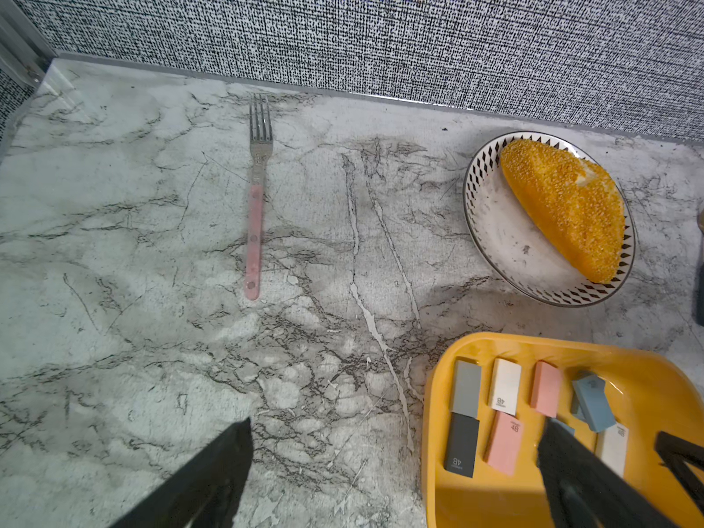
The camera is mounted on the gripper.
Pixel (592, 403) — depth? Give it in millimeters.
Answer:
254 millimeters
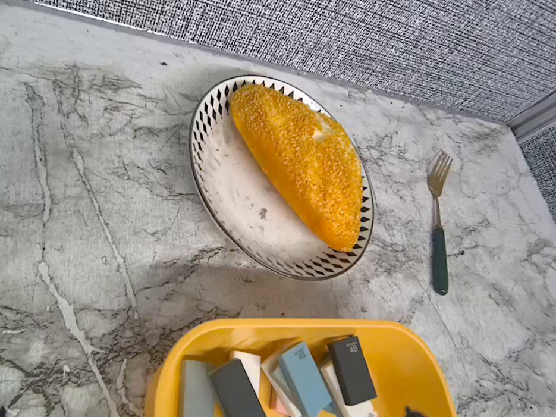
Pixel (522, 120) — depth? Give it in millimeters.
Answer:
809 millimeters
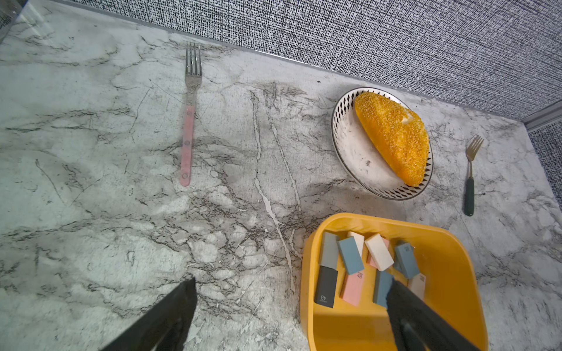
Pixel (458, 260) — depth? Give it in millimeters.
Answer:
276 millimeters
